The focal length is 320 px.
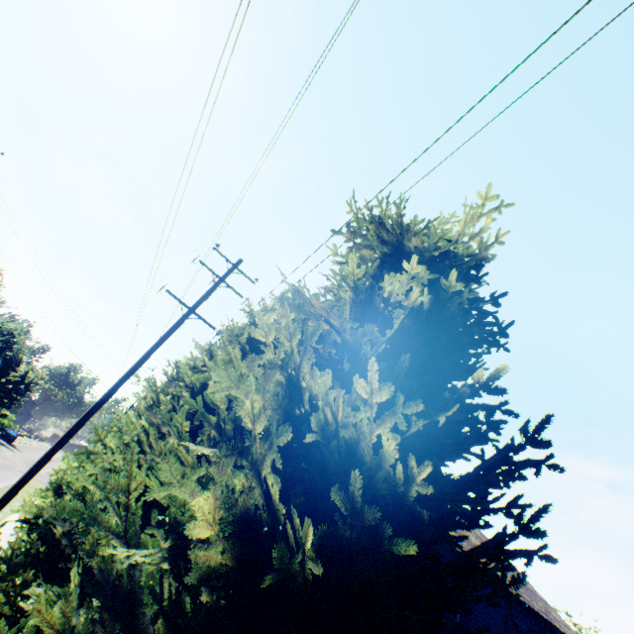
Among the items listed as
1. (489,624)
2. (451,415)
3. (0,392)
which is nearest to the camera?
(451,415)

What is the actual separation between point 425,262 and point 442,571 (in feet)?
9.40

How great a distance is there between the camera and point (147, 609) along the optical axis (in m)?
1.89

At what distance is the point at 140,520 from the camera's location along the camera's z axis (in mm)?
2271

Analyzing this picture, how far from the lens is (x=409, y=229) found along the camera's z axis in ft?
12.2

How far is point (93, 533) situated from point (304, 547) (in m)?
1.52

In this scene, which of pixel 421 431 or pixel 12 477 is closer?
pixel 421 431

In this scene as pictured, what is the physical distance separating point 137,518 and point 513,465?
113 inches

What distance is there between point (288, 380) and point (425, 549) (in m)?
1.26

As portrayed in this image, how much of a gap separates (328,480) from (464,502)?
3.19 ft

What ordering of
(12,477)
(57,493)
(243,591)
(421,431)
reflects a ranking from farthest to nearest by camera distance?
(12,477) > (57,493) > (421,431) > (243,591)

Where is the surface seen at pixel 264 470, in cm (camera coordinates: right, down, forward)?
(-27, 80, 166)

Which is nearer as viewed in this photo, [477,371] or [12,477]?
[477,371]

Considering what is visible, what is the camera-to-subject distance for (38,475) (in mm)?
36156

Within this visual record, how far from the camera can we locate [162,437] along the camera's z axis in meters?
7.07

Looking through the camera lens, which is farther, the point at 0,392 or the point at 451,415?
the point at 0,392

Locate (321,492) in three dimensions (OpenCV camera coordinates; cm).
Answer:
(3, 102, 184)

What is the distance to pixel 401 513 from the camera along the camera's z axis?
1.84 m

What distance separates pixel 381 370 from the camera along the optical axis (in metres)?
2.37

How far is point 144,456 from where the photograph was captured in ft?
22.3

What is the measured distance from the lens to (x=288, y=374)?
223cm

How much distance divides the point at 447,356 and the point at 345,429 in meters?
1.75

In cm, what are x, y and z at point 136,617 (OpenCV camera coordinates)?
(-108, 179, 189)
